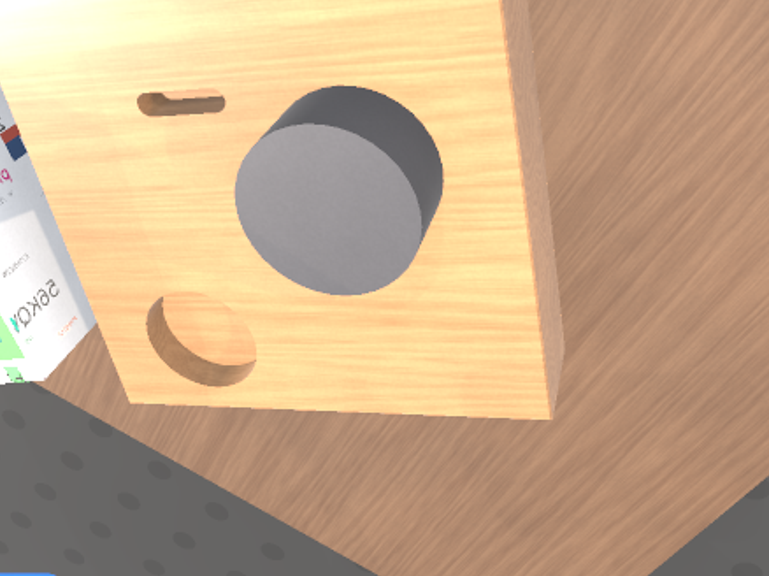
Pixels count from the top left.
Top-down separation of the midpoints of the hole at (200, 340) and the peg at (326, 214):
6.7 cm
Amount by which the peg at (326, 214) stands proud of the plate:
1.8 cm
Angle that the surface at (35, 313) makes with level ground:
90°
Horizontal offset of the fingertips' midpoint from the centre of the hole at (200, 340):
7.8 cm
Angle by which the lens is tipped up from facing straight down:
38°
